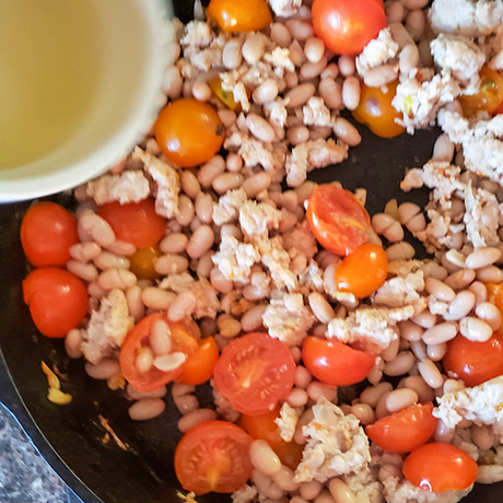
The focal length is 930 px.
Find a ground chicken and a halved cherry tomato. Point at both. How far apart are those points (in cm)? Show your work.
Ground chicken: at (106, 327), depth ≈ 33.2 cm
Halved cherry tomato: at (255, 373), depth ≈ 33.6 cm
Gap in the image plane ≈ 5.5 cm
Depth gap = 33.6 - 33.2 = 0.4 cm
Distance = √(gap in the image plane² + depth gap²) = √(5.5² + 0.4²) = 5.5 cm
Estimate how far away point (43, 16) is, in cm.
32.2
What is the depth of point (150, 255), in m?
0.353
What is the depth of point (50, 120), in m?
0.319
